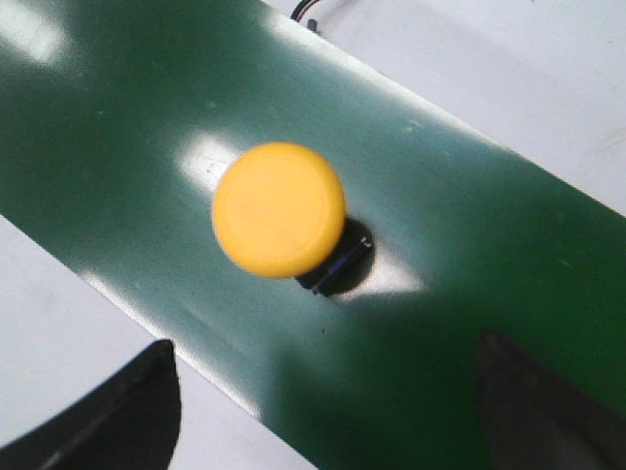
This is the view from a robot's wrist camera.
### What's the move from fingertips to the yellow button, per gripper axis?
Left 1.6 centimeters, up 3.1 centimeters, forward 3.2 centimeters

